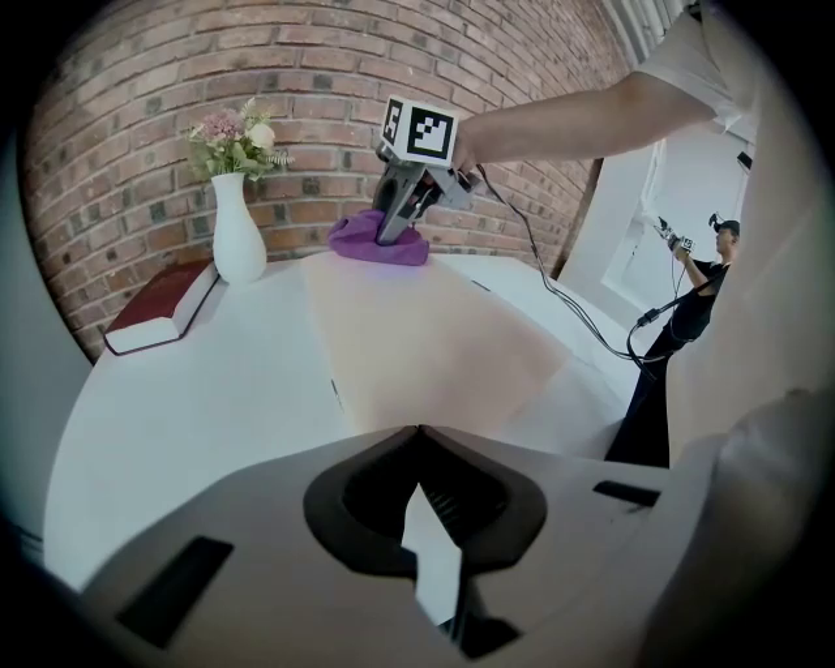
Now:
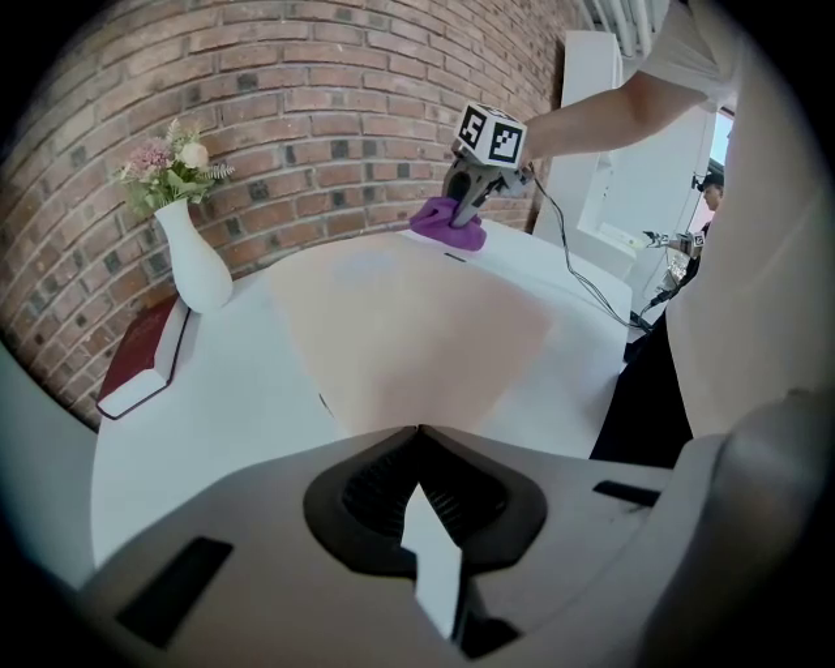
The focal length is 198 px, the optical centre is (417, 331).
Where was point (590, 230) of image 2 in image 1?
[614, 286]
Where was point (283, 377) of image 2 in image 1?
[296, 360]
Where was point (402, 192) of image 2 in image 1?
[441, 218]
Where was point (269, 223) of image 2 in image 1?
[313, 218]
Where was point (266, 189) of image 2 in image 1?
[318, 186]
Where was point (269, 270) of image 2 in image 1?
[303, 260]
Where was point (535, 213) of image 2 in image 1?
[563, 261]
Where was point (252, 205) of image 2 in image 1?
[302, 197]
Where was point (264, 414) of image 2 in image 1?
[269, 389]
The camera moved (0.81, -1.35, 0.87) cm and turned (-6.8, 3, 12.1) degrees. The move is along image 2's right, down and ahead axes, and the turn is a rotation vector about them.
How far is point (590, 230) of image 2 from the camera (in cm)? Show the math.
In image 1: (614, 286)
Lens distortion: too large to triangulate
Depth ≈ 86.8 cm
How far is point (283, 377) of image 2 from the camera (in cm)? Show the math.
In image 1: (296, 360)
Lens distortion: too large to triangulate
Depth ≈ 19.9 cm
